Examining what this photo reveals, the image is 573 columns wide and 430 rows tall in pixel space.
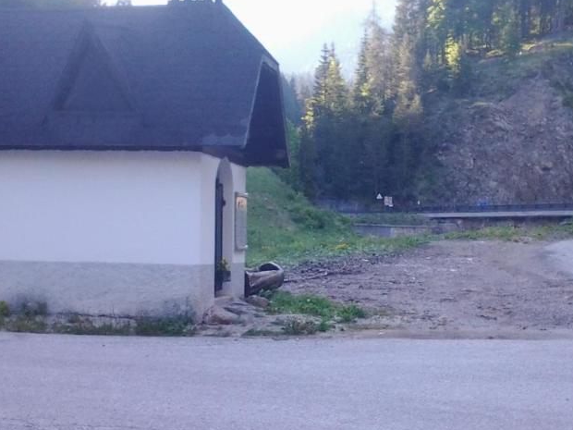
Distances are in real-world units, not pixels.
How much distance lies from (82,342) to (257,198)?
49.4m

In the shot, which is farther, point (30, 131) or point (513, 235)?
point (513, 235)

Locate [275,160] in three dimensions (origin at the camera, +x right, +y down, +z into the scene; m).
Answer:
(-0.23, -1.21, 20.81)

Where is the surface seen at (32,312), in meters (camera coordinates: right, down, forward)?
(-4.77, 1.84, 17.52)

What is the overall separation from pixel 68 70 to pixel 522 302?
1085 cm

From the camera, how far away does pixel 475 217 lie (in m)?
78.4

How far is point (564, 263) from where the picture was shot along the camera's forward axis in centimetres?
3003

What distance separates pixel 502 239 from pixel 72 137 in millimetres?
33130

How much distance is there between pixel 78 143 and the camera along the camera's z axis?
56.5 feet

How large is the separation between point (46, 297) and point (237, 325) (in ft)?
12.6

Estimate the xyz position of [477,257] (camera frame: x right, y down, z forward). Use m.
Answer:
(7.47, 1.66, 35.46)

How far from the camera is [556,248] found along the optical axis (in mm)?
36991

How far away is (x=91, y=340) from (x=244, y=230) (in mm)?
6383

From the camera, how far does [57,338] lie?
49.3ft

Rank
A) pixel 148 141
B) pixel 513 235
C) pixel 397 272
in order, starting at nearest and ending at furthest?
pixel 148 141 → pixel 397 272 → pixel 513 235

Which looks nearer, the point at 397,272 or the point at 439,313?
the point at 439,313

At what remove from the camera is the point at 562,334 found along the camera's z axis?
15.6 meters

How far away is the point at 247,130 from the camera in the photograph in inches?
665

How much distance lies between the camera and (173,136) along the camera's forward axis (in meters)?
16.9

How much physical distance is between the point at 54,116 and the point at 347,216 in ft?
195

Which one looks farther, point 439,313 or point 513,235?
point 513,235

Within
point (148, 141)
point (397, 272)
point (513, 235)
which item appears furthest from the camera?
point (513, 235)

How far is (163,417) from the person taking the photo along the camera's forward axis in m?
8.81
